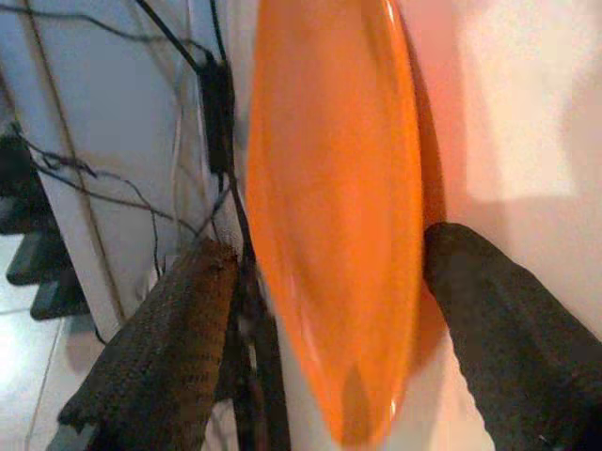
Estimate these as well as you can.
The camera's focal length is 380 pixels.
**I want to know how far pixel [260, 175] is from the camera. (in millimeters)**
296 mm

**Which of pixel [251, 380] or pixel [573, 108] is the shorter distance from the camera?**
Pixel [573, 108]

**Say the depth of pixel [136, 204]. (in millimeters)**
548 mm

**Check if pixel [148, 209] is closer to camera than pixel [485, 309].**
No

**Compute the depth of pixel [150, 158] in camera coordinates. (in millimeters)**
506 mm

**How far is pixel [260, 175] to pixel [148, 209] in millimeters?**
328 mm

